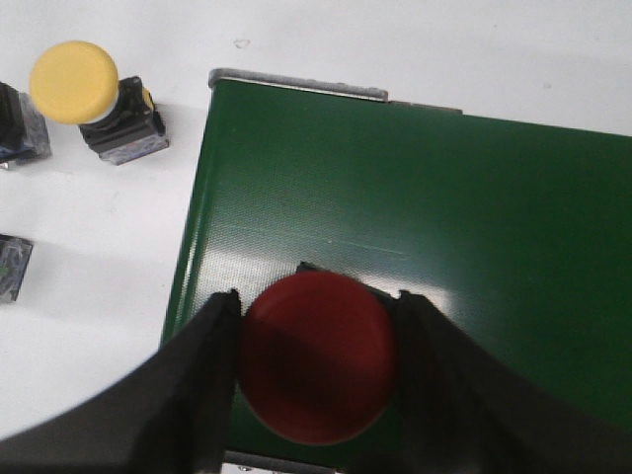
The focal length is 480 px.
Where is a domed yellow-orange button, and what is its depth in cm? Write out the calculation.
Location: (75, 74)
Opposite edges: (30, 82), (118, 82)
Apparent size = 118 - 30 = 88 px
Actual size ~ 3.8 cm
Distance = focal length * actual size / apparent size = 480 * 3.8 / 88 = 20.7 cm
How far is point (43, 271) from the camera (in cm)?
27.3
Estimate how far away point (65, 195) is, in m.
0.28
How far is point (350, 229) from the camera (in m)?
0.20
